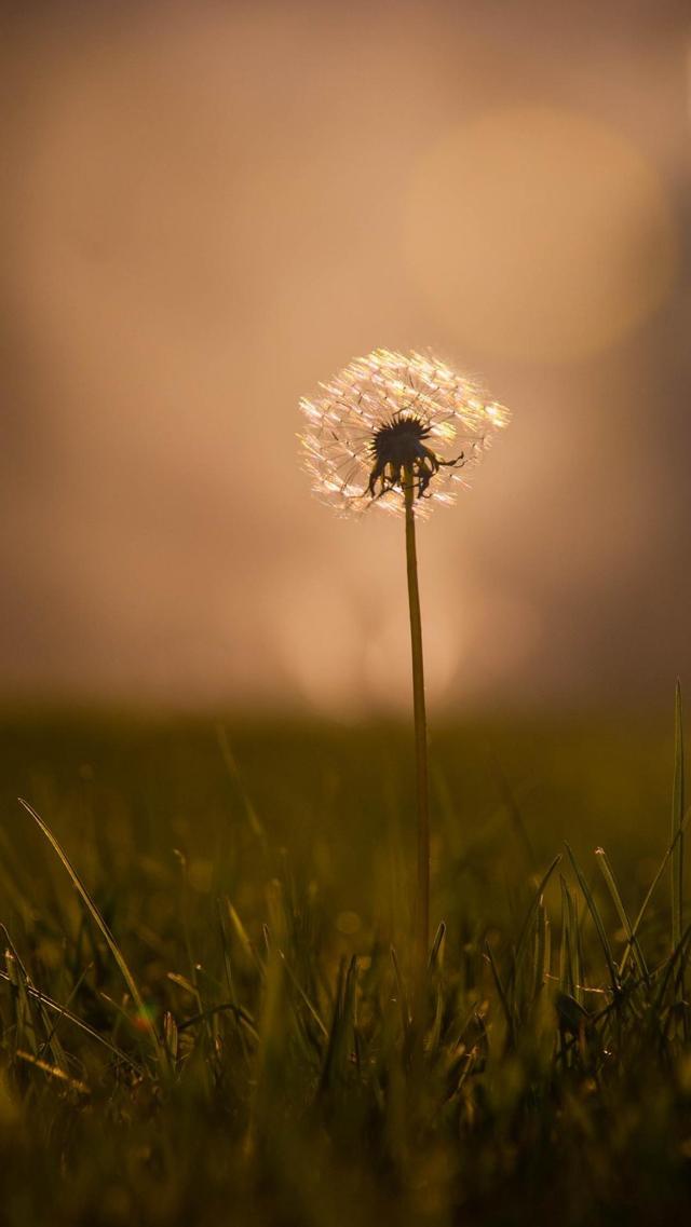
<question>what is distance of the dandelion stem @ (419, 741) to the camera
A: 59.2 cm
B: 34.1 cm
C: 179.0 cm
D: 103.0 cm</question>
<answer>B: 34.1 cm</answer>
